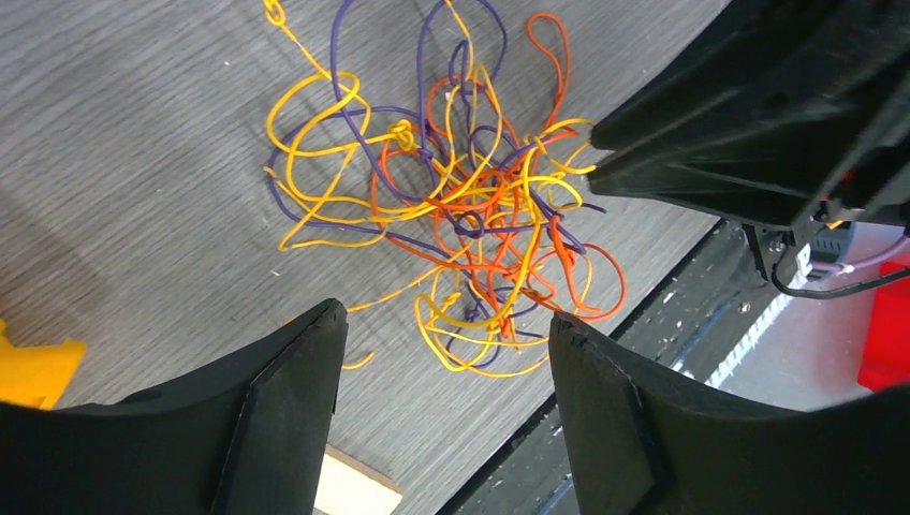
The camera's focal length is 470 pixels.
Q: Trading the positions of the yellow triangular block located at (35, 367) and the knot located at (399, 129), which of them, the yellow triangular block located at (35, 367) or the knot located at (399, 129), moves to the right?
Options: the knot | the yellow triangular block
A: the yellow triangular block
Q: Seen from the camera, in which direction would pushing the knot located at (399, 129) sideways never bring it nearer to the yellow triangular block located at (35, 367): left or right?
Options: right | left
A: right
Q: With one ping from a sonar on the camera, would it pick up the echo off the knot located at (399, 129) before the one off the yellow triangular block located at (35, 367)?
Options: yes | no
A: no
